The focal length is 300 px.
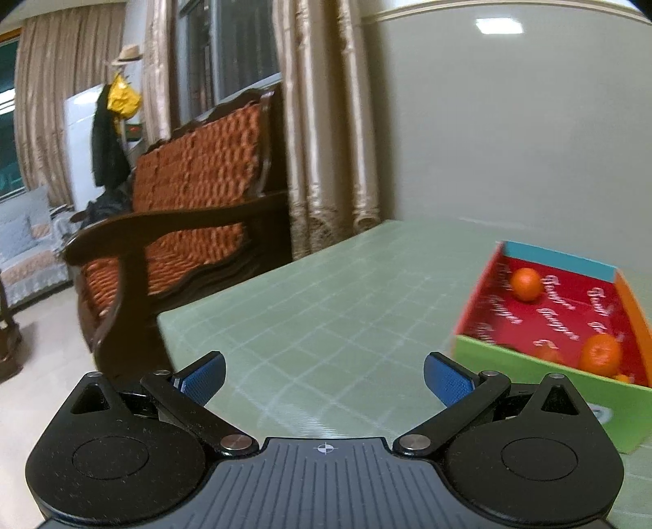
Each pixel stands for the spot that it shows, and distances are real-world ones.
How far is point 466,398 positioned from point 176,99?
201.6cm

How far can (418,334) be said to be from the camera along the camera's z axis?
0.267 metres

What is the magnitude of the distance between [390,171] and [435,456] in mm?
719

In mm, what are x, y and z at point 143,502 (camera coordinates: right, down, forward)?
(-33, 40, 36)

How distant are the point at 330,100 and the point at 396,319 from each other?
53.9 cm

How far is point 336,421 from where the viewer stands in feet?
0.594

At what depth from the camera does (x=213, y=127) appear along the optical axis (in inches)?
36.01

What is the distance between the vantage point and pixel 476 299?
216 millimetres

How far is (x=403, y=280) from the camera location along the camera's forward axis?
376 millimetres

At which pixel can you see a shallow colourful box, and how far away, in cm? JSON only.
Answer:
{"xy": [526, 368], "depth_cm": 14.1}

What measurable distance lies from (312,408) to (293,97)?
64.8cm

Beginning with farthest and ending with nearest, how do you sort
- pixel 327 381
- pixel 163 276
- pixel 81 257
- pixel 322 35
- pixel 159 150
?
pixel 159 150
pixel 163 276
pixel 322 35
pixel 81 257
pixel 327 381

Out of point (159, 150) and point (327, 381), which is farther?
point (159, 150)

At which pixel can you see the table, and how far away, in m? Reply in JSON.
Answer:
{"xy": [326, 293], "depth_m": 0.356}

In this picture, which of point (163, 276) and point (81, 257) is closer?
point (81, 257)

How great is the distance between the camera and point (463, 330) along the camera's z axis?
0.589 ft

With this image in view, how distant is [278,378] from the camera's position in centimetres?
22.4

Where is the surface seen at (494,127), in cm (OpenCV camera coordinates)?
(34.1, -30.9, 48.9)

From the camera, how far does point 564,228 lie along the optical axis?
45.4 cm
